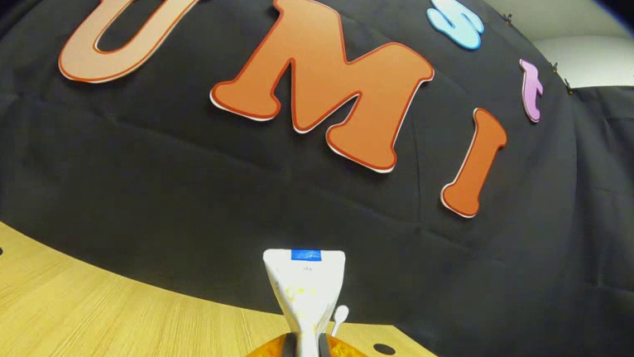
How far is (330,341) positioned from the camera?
10.7 centimetres

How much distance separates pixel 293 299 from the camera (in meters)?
0.123

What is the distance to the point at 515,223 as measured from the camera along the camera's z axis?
0.580 metres

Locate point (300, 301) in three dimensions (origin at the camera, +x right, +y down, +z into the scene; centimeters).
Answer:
(-0.8, 7.1, 12.2)

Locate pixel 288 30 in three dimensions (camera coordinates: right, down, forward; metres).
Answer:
(-0.047, -0.314, 0.416)

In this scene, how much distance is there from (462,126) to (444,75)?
5.67 inches

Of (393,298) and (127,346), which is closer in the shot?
(127,346)

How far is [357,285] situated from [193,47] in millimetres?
629

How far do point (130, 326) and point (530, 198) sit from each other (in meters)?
0.982

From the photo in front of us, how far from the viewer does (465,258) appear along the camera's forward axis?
1.992 feet

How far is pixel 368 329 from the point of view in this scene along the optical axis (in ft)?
1.773

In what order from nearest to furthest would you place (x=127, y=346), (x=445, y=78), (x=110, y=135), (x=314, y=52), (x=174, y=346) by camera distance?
(x=127, y=346), (x=174, y=346), (x=110, y=135), (x=314, y=52), (x=445, y=78)

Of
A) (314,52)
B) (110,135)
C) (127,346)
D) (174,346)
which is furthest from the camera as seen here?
(314,52)

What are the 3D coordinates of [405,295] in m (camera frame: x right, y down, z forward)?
(0.229, 0.322, 0.576)

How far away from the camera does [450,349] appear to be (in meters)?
0.544

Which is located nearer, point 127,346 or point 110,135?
point 127,346

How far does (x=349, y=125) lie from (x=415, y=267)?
15.78 inches

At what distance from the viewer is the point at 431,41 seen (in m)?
0.525

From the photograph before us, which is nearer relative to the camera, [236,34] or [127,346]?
[127,346]

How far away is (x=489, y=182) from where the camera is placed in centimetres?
60.0

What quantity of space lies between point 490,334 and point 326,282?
2.380ft

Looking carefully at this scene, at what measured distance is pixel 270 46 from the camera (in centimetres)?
41.0

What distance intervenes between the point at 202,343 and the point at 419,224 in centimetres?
51.5
